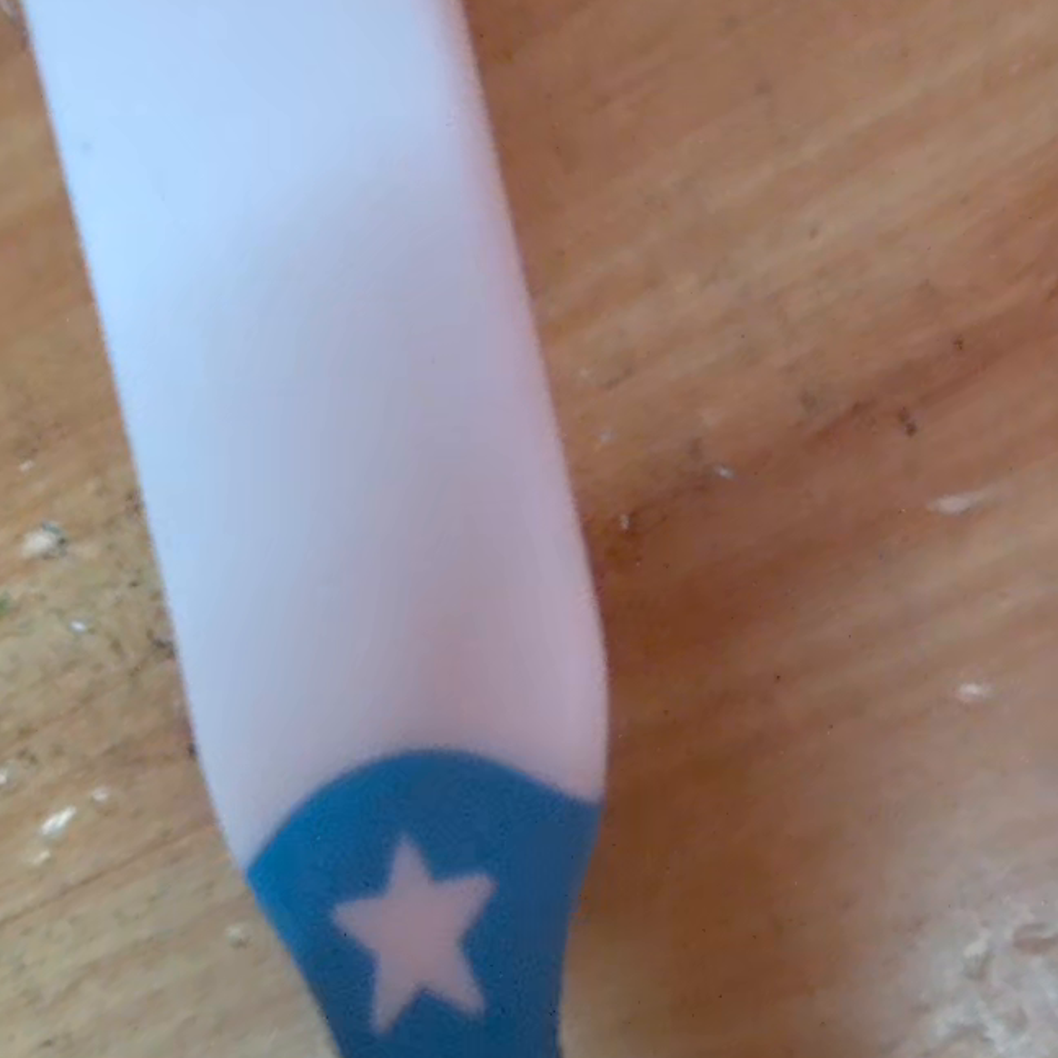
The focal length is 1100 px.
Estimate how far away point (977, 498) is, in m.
0.11
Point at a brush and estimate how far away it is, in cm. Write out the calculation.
Position in the image: (284, 190)
Edge pixels: (176, 646), (583, 550)
Size in pixels = sqrt((583 - 176)**2 + (646 - 550)**2) = 418 px
Actual size ~ 3.4 cm
Depth = focal length * actual size / size in pixels = 1100 * 3.4 / 418 = 8.9 cm
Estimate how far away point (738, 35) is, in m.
0.11
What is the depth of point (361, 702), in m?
0.09
